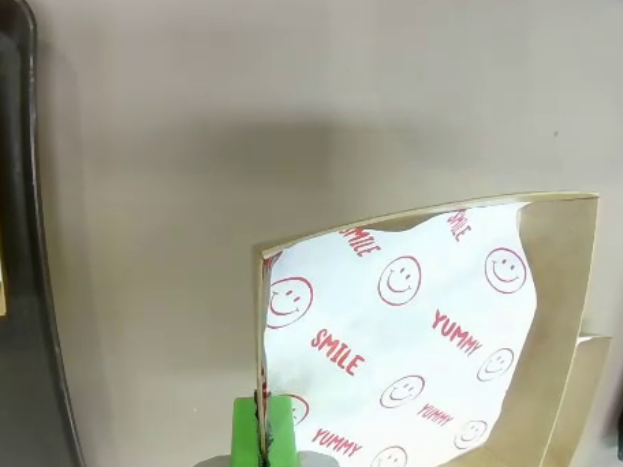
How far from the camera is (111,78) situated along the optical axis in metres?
0.252

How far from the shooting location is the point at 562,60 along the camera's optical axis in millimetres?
307

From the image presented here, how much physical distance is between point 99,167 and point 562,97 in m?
0.309

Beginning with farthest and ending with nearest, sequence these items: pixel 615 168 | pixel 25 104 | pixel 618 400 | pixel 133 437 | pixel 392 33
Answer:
1. pixel 618 400
2. pixel 615 168
3. pixel 133 437
4. pixel 392 33
5. pixel 25 104

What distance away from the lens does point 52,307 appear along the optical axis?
10.70 inches

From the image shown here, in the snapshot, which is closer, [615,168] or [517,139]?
[517,139]

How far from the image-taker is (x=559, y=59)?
30.6 cm

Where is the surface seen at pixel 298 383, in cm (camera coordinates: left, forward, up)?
(0.4, 15.5, -4.8)

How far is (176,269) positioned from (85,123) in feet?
0.335

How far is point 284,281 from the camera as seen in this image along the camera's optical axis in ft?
0.474

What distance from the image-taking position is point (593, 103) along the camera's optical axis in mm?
320

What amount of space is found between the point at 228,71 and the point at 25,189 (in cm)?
13.5

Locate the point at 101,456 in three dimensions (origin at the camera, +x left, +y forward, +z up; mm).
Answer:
(150, 307, -159)

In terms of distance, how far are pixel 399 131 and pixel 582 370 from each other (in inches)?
10.38

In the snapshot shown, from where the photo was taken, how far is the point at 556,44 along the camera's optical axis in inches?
11.92

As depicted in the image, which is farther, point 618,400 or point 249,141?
point 618,400

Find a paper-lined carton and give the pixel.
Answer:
(411, 336)

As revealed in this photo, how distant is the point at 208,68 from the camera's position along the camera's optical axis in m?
0.263
